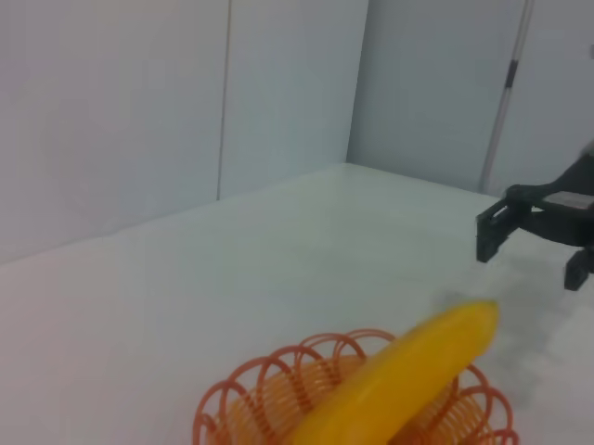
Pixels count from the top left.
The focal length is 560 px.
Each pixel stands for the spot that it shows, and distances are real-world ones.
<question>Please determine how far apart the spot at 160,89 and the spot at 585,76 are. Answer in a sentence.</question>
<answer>As the crow flies, the spot at 160,89 to the spot at 585,76 is 71.4 cm.</answer>
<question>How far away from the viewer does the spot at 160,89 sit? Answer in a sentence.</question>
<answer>The spot at 160,89 appears at a camera distance of 63.6 cm.</answer>
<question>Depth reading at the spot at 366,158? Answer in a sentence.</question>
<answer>The z-distance from the camera to the spot at 366,158 is 117.8 cm.</answer>
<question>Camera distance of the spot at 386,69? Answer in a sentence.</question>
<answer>From the viewpoint of this photo, the spot at 386,69 is 111.0 cm away.</answer>
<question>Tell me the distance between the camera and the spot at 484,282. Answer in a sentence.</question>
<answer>The distance between the camera and the spot at 484,282 comes out to 61.7 cm.</answer>
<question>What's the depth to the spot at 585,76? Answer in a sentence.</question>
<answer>The depth of the spot at 585,76 is 94.8 cm.</answer>
